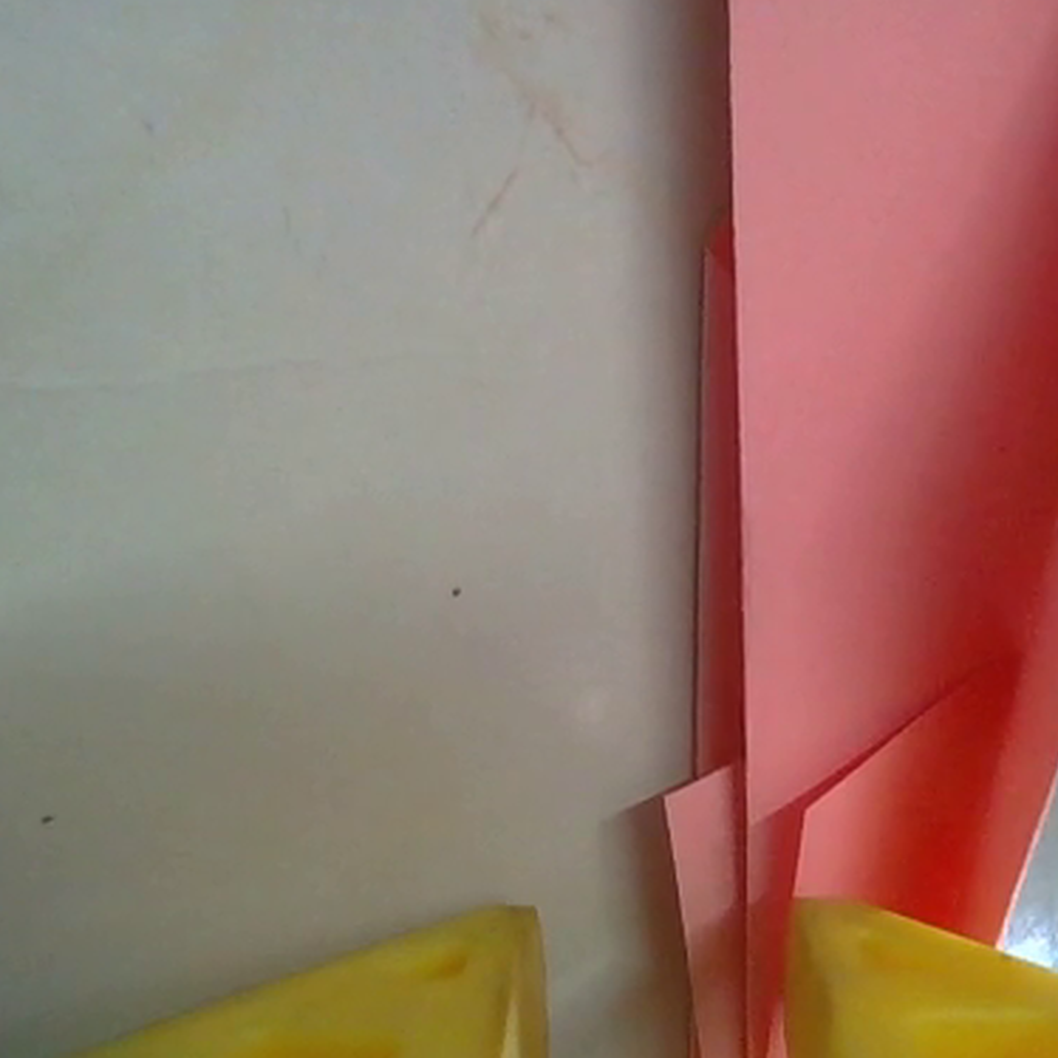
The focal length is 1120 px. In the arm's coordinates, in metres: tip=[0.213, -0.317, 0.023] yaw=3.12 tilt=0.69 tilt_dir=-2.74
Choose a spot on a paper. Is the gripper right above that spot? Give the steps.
Paper: pixel (977, 49)
Where the gripper would land: (614, 921)
Offset right in the image ~ 0.041 m
Offset up in the image ~ 0.078 m
Image right, in the arm's axes = (cos(yaw), sin(yaw)) = (cos(3.12), sin(3.12)) = (-1.000, 0.022)
Image up, in the arm's axes = (-sin(yaw), cos(yaw)) = (-0.022, -1.000)
Move = offset right * image right + offset up * image up = 0.041 * (-1.000, 0.022) + 0.078 * (-0.022, -1.000) = (-0.043, -0.077) m
New position = tip + move = (0.213, -0.317) + (-0.043, -0.077) = (0.170, -0.394) m
Length of the move = sqrt((-0.043)**2 + (-0.077)**2) = 0.088 m
Lined up (within 0.02 m)? 0.088 >= 0.02, so no
